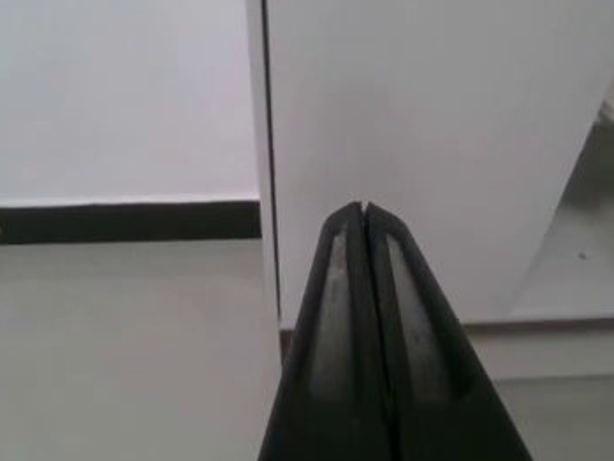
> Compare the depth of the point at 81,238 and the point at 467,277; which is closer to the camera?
Going with the point at 467,277.
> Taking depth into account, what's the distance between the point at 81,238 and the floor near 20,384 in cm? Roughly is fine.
Close to 20 cm.
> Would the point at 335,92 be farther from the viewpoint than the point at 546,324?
nope
